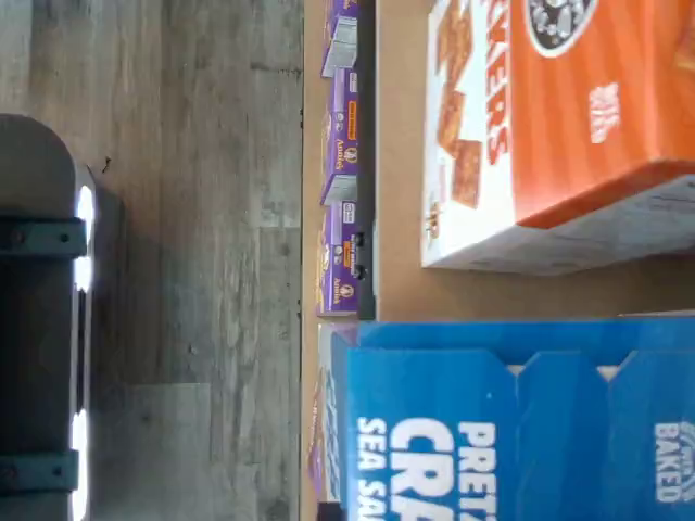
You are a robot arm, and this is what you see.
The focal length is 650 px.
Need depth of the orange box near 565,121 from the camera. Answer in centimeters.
roughly 18.0 centimeters
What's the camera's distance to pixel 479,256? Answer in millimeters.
roughly 288 millimeters
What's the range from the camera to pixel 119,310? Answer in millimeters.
roughly 1007 millimeters
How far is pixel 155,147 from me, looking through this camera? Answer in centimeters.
roughly 103.9 centimeters
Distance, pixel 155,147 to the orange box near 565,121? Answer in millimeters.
roughly 951 millimeters
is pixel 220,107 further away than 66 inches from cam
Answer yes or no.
no
